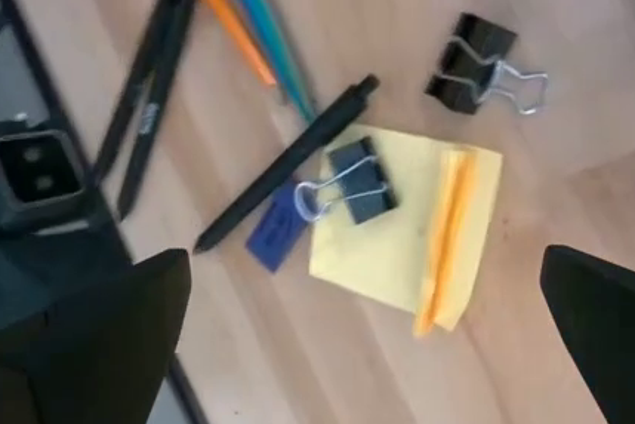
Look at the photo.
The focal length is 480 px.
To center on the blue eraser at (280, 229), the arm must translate left.
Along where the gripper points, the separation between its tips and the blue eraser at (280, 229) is 115 mm.
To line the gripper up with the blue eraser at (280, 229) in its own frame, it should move 36 mm left and 42 mm down.
